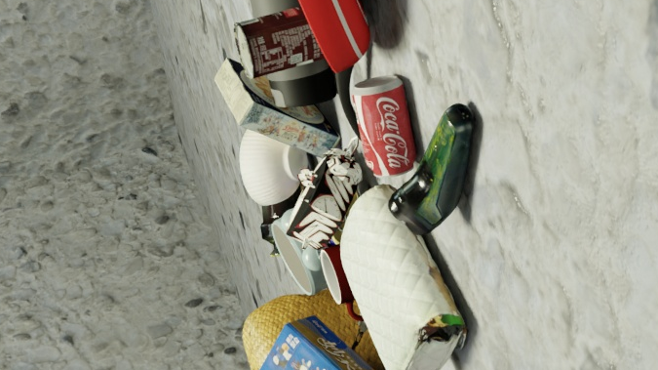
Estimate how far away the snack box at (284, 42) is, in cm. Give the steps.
Endpoints: (238, 53), (312, 32)
Real size ≈ 9.1 cm
Apparent size = √((312 - 238)² + (53 - 32)²) = 77 px
Focal length ≈ 890 px
Distance = focal length · real size / apparent size = 890 · 9.1 / 77 = 105.2 cm
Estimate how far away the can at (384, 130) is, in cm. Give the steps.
Endpoints: (374, 76), (397, 185)
Real size ≈ 11.4 cm
Apparent size = √((397 - 374)² + (185 - 76)²) = 111 px
Distance = focal length · real size / apparent size = 890 · 11.4 / 111 = 91.4 cm
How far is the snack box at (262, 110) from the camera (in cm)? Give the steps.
Endpoints: (215, 75), (340, 147)
Real size ≈ 19.8 cm
Apparent size = √((340 - 215)² + (147 - 75)²) = 144 px
Distance = focal length · real size / apparent size = 890 · 19.8 / 144 = 122.4 cm
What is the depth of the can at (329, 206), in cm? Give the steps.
Endpoints: (345, 177), (308, 246)
Real size ≈ 10.8 cm
Apparent size = √((345 - 308)² + (246 - 177)²) = 78 px
Distance = focal length · real size / apparent size = 890 · 10.8 / 78 = 123.2 cm
